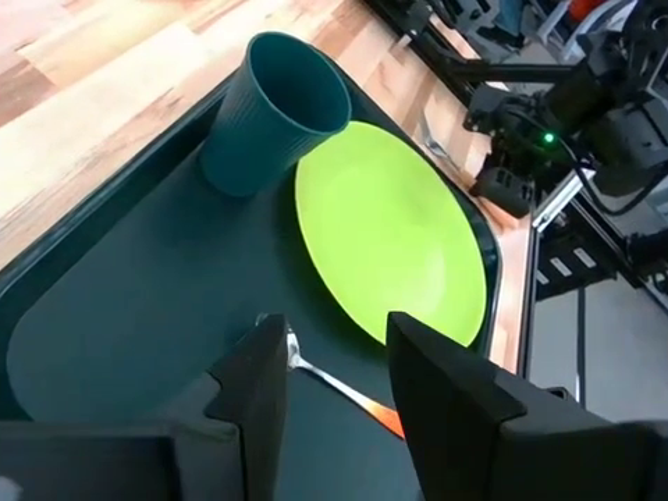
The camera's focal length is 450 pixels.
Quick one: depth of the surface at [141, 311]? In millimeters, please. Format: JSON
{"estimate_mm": 275}
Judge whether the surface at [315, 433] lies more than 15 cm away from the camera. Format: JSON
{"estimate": true}
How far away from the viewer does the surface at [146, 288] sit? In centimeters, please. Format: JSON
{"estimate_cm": 28.3}
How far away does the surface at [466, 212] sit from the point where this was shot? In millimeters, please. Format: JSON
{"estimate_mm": 561}
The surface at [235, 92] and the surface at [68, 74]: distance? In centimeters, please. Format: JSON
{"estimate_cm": 13.6}
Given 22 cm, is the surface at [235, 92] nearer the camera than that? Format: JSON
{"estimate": false}
